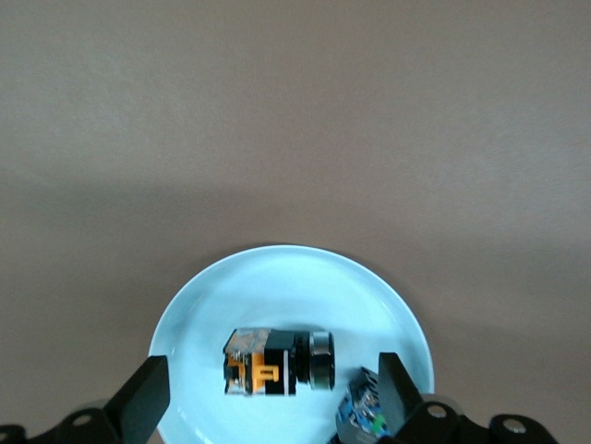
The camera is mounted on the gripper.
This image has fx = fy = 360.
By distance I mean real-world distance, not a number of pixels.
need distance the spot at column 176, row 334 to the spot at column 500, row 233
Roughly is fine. Approx. 222 mm
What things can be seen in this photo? A round plate, two small device parts, black gripper fingers
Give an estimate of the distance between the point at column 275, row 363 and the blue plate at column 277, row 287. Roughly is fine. Approx. 49 mm
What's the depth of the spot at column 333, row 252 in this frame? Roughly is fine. Approx. 235 mm
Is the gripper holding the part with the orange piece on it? No, it's lying on the plate
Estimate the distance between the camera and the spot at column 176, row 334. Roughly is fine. Approx. 240 mm
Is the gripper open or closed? Open
